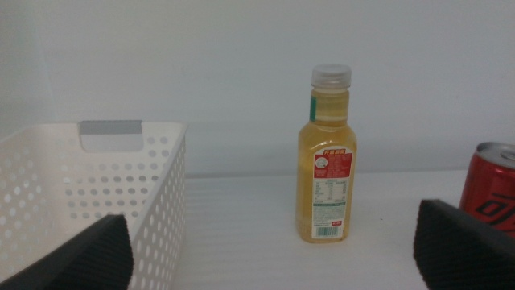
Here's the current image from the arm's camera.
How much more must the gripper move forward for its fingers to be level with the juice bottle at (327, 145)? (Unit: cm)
25.5 cm
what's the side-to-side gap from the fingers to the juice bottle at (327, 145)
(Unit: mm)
70 mm to the right
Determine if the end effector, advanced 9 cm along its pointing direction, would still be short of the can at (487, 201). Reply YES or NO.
YES
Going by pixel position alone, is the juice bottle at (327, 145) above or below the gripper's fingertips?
above
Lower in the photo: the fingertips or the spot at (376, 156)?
the fingertips
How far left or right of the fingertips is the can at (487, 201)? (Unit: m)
0.192 m to the right
